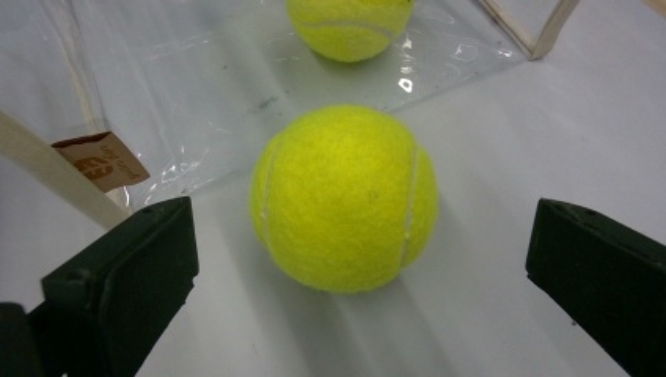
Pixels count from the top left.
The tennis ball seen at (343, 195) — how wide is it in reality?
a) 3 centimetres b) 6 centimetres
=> b
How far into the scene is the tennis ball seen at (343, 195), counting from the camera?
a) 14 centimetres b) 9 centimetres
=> b
